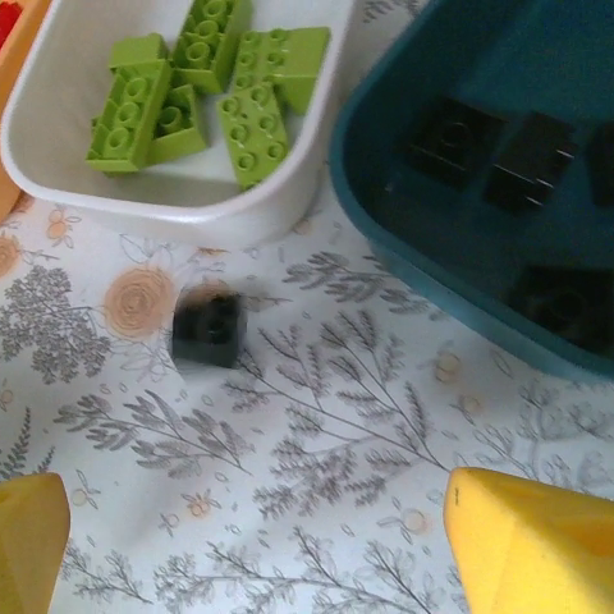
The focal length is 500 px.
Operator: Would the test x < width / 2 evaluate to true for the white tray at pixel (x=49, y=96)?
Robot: Yes
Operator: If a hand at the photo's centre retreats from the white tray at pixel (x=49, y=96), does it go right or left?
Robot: Right
